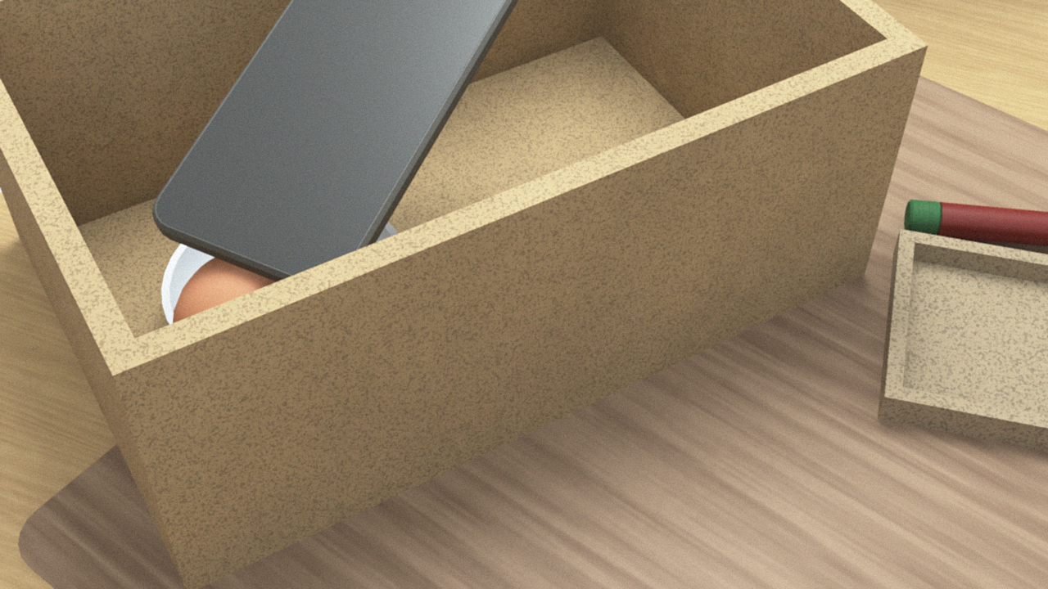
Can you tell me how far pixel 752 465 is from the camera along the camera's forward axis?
0.51 meters

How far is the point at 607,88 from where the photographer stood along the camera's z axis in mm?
653

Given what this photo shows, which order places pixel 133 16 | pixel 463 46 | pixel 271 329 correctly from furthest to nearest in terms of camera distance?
pixel 133 16, pixel 463 46, pixel 271 329

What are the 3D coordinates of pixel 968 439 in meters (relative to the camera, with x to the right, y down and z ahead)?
(0.168, 0.055, 0.519)

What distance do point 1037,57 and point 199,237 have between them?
0.43 metres

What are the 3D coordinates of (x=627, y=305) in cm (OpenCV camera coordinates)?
(3.8, 0.4, 49.8)

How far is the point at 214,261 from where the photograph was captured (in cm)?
47.0

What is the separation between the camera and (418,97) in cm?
48.0

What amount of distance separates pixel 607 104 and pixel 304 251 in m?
0.23

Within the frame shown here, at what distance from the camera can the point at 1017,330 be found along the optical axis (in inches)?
21.73

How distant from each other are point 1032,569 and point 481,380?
20.5 centimetres

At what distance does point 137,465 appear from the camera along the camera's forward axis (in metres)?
0.45

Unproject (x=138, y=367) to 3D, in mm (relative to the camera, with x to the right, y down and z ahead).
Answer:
(-109, 21, 388)

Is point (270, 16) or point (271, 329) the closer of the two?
point (271, 329)

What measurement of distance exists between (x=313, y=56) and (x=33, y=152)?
104 millimetres

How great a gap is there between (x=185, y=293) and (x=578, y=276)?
0.13 m

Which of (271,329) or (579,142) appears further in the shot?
(579,142)

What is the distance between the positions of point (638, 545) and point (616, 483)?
0.03m

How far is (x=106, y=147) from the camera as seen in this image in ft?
1.87

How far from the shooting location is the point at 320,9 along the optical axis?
50.3cm

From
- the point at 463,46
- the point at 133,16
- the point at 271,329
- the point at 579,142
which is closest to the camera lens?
the point at 271,329

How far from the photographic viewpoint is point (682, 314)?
521 millimetres

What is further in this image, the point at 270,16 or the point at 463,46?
the point at 270,16
